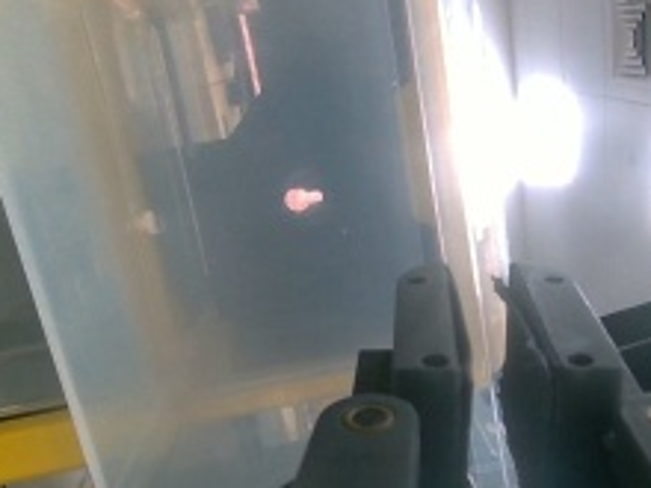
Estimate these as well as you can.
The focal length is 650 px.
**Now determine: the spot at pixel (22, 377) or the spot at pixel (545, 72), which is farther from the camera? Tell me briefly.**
The spot at pixel (545, 72) is deeper.

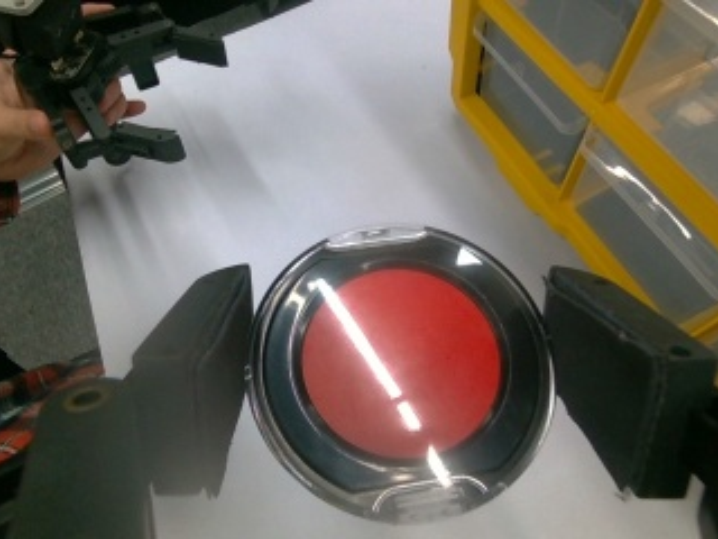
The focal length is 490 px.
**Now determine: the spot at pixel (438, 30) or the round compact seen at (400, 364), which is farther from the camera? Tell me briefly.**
The spot at pixel (438, 30) is deeper.

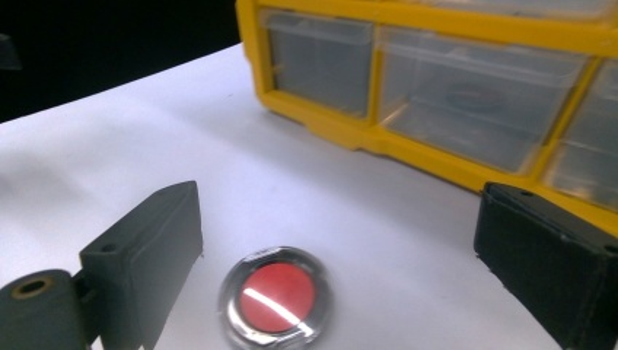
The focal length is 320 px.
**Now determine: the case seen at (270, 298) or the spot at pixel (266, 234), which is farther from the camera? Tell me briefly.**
The spot at pixel (266, 234) is deeper.

